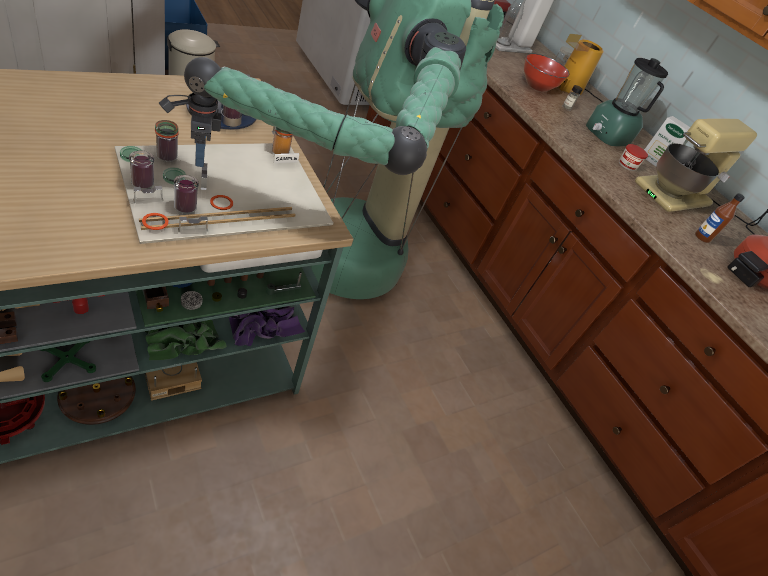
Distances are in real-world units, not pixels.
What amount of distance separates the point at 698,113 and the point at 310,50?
2.66 metres

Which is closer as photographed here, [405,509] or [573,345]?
[405,509]

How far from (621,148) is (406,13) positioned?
43.05 inches

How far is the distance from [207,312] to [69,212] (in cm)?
43.4

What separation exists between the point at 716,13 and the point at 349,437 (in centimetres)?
197.6

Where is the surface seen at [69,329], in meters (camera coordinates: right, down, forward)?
(-0.805, 0.106, 1.394)

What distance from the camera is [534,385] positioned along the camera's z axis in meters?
2.48

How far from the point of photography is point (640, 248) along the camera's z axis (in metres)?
1.90

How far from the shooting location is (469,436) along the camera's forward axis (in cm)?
219.5

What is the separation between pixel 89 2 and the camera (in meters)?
2.44

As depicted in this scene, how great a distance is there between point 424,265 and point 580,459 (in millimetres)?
1174

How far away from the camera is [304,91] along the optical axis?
12.177 feet

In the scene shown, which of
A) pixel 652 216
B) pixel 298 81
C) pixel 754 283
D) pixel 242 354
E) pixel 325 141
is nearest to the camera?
pixel 325 141

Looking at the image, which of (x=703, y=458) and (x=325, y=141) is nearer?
(x=325, y=141)

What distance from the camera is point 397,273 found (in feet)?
8.28

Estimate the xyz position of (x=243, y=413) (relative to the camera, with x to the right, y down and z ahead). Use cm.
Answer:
(-51.4, 45.9, 199.1)

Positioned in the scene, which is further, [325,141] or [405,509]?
[405,509]

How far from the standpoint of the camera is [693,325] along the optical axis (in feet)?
5.82

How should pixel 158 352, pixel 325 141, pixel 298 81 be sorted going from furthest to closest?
pixel 298 81
pixel 158 352
pixel 325 141

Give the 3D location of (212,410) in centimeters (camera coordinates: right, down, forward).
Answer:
(-61.9, 44.2, 196.5)

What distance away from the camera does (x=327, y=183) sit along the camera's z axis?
307.8cm

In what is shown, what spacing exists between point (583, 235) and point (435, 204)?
0.97m

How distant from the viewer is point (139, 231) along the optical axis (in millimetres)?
1295
